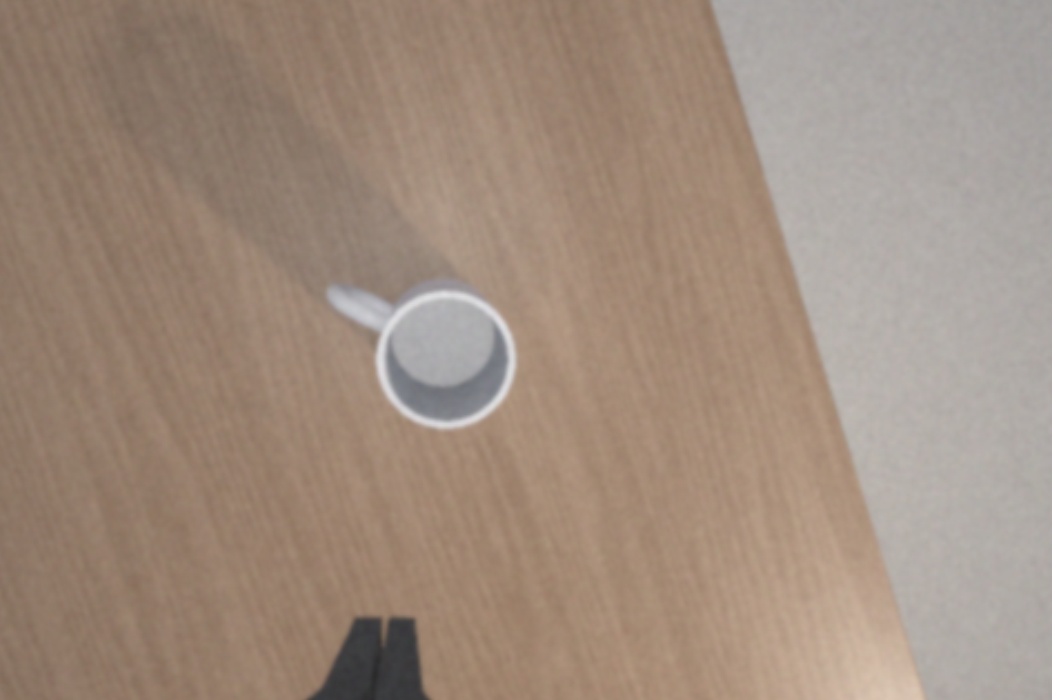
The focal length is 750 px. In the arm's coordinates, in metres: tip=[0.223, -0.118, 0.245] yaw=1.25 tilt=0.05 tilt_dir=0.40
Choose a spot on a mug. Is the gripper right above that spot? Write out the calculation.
Mug: at (437, 350)
Where the gripper would land: (416, 339)
Offset right in the image ≈ 0.013 m
Offset up in the image ≈ -0.006 m
Image right, in the arm's axes = (cos(yaw), sin(yaw)) = (cos(1.25), sin(1.25)) = (0.315, 0.949)
Image up, in the arm's axes = (-sin(yaw), cos(yaw)) = (-0.949, 0.315)
Move = offset right * image right + offset up * image up = 0.013 * (0.315, 0.949) + (-0.006) * (-0.949, 0.315) = (0.010, 0.010) m
Goal = tip + move = (0.223, -0.118) + (0.010, 0.010) = (0.233, -0.108) m
Distance to move = sqrt(0.010^2 + 0.010^2) = 0.014 m
Lined up (within 0.02 m)? 0.014 < 0.02, so yes
